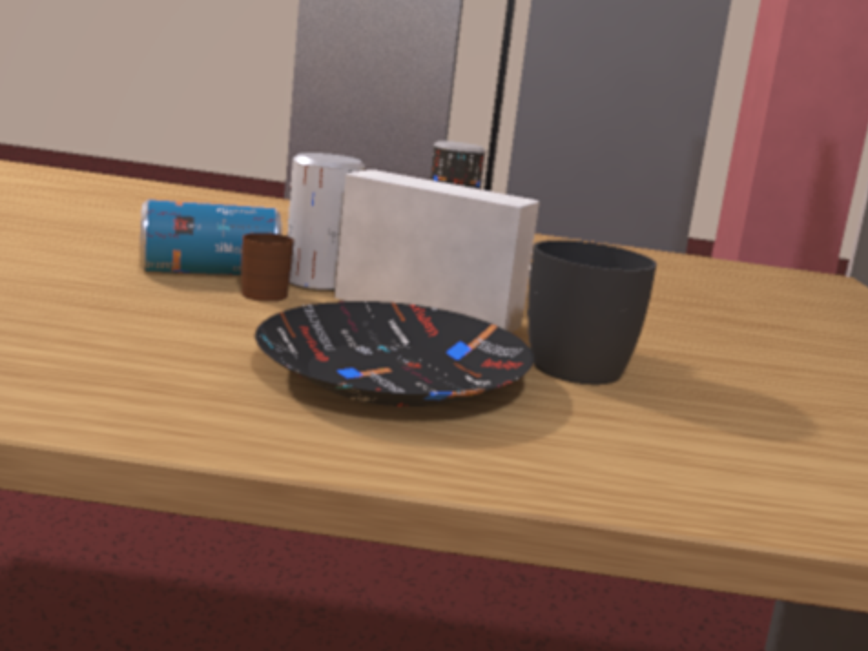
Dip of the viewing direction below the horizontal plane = 17°
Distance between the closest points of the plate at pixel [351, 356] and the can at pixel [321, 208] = 11 cm
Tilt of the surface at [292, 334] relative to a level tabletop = 32°
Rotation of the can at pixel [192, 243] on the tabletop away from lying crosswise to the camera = 14°
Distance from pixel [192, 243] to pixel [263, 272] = 8 cm
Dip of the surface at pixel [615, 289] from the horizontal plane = 89°
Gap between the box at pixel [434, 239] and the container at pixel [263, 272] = 4 cm
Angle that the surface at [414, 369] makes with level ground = 0°
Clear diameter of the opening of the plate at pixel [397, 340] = 19 cm
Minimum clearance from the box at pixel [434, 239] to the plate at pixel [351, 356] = 4 cm
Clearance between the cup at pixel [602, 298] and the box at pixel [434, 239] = 3 cm
